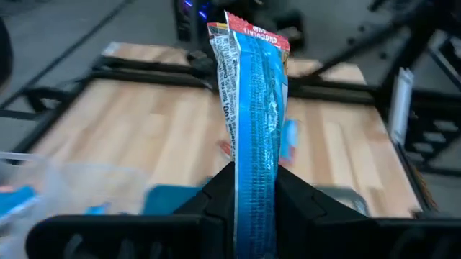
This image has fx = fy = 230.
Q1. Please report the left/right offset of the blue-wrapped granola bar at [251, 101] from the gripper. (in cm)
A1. left: 0.3 cm

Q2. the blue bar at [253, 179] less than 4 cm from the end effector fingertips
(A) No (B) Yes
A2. (B) Yes

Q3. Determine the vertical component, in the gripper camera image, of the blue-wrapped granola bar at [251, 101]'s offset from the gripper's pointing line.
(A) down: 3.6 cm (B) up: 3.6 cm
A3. (B) up: 3.6 cm

